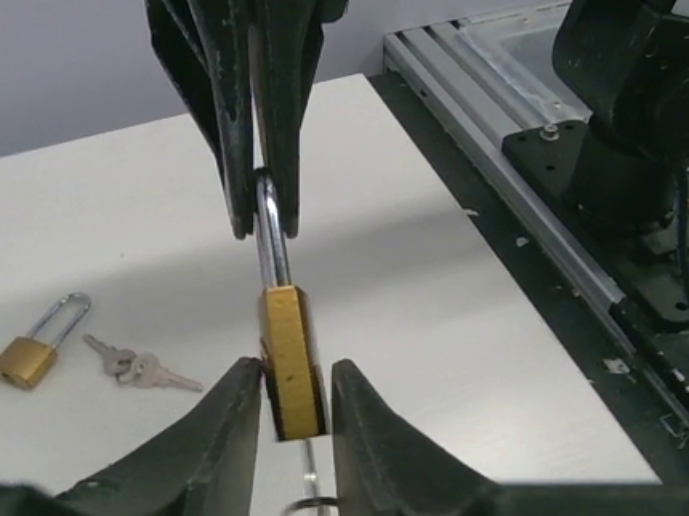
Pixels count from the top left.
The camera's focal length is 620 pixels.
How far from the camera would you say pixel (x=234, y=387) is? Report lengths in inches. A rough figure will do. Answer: Close to 5in.
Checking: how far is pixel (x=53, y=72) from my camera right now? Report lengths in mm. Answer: Pixel (x=53, y=72) sits about 559mm away.
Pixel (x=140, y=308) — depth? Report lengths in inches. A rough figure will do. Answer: Estimated at 16in.
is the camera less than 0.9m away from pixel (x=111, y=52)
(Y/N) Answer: Y
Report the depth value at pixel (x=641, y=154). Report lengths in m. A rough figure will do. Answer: That's 0.37m.
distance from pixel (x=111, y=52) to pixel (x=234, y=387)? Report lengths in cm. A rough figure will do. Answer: 53cm or so.
